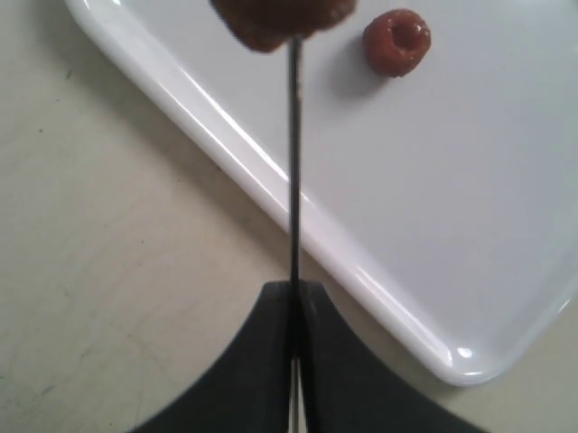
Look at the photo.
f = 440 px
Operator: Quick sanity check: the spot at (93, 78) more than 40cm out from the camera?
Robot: Nope
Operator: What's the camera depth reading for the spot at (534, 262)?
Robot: Maybe 22cm.
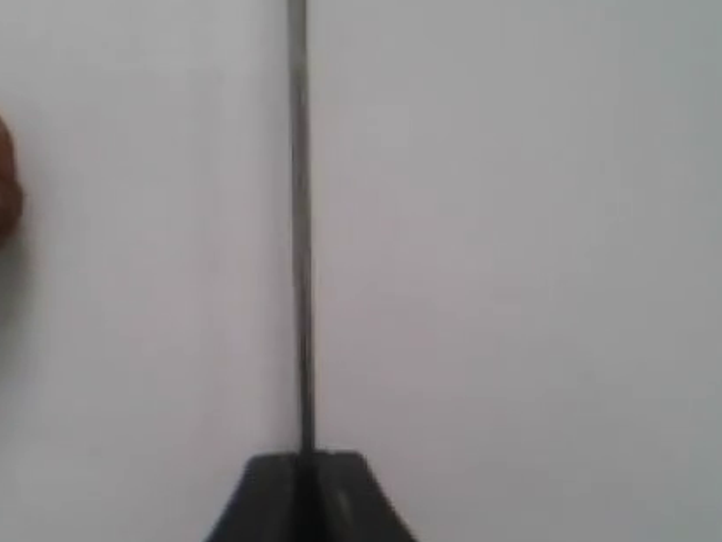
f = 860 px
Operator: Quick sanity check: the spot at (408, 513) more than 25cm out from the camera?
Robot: Nope
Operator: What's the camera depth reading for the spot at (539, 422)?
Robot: Maybe 12cm.
